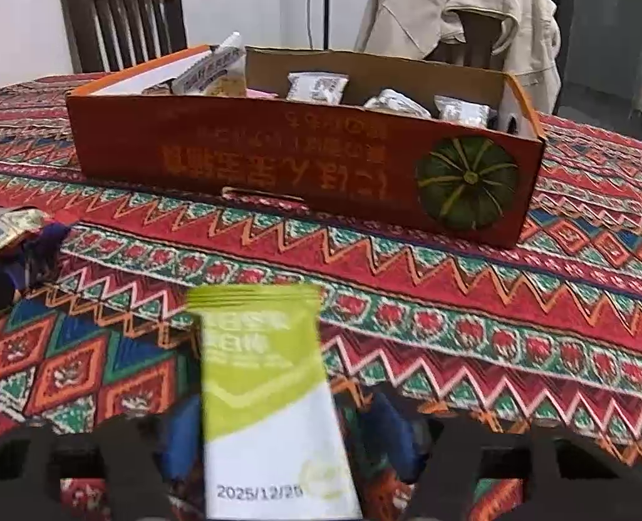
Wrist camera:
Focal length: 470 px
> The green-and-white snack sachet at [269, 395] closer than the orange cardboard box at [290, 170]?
yes
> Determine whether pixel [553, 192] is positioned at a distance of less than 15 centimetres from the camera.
no
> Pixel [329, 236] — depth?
Close to 26.5 centimetres.
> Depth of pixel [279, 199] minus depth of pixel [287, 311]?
13.6 centimetres behind.
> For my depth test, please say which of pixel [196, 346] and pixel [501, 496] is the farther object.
Pixel [196, 346] is farther.
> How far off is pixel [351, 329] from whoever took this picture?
The camera is 20.1 centimetres from pixel [351, 329].
